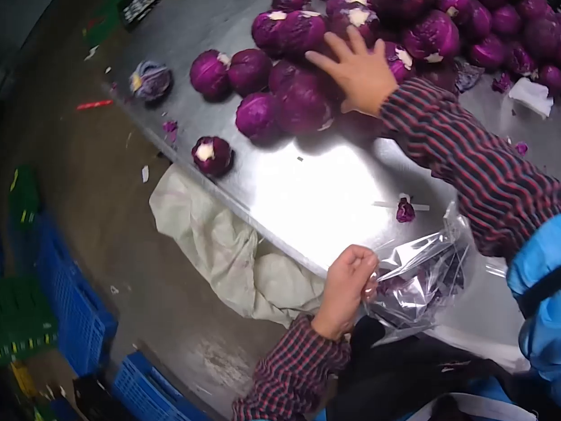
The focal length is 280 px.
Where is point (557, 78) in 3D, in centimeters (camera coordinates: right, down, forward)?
(68.5, -34.1, 36.7)

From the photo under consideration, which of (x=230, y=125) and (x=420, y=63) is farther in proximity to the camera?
(x=230, y=125)

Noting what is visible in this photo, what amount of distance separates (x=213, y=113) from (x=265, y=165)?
218mm

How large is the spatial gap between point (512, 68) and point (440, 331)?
649 mm

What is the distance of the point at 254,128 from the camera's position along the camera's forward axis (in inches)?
21.28

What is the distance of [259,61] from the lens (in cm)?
55.2

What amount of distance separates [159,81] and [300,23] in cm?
43.0

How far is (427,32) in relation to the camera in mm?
359

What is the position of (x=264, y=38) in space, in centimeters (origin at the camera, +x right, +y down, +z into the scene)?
(-5.3, -38.9, 55.0)

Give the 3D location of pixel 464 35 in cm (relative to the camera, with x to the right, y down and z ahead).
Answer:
(39.9, -40.5, 43.3)

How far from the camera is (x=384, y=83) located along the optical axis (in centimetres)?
32.1

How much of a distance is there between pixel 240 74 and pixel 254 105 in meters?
0.102

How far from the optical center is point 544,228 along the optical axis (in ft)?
0.502

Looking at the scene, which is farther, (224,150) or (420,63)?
(224,150)

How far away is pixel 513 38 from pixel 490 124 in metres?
0.242

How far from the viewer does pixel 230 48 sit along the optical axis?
0.694m

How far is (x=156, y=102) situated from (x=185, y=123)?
14.8 centimetres

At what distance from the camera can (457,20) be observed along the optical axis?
0.372 meters

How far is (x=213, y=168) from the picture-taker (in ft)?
1.906

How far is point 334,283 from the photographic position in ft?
1.155
